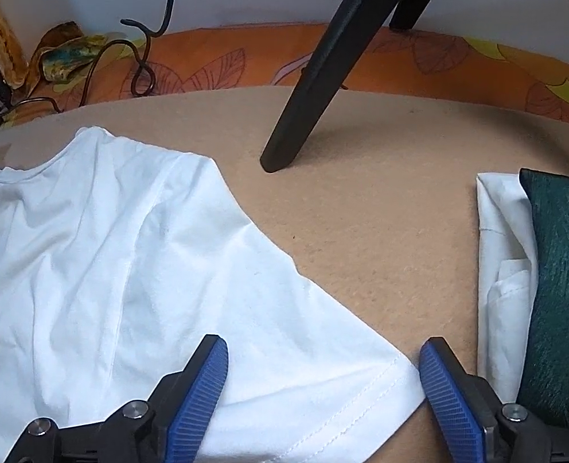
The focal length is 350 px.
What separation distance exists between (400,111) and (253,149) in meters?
0.078

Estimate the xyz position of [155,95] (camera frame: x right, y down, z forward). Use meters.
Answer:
(-0.088, -0.090, 0.213)

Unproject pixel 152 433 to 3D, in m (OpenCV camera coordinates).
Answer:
(-0.032, 0.047, 0.069)

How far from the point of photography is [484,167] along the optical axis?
0.474 ft

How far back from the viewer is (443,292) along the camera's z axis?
12.0 centimetres

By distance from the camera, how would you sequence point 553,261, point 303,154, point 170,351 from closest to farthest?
point 553,261, point 170,351, point 303,154

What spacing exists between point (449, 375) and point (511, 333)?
0.079 feet

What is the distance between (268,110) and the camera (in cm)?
18.3

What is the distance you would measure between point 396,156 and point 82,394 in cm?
17.3

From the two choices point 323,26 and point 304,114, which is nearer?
point 304,114

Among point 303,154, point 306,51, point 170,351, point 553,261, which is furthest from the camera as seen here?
point 306,51

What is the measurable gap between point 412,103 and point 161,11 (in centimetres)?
21.6

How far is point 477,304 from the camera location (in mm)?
115

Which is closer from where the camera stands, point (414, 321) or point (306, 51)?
point (414, 321)

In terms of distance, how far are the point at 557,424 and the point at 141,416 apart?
10.3 cm

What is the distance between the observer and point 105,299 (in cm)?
13.5

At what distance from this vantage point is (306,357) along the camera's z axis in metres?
0.114

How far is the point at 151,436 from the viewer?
69 mm

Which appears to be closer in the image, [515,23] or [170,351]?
[170,351]

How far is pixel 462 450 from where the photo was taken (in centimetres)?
6.5

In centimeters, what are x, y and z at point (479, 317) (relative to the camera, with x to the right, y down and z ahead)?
(6.9, 3.1, 11.0)

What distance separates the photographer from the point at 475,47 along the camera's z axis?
0.194m

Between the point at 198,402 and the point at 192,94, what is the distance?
0.176 meters
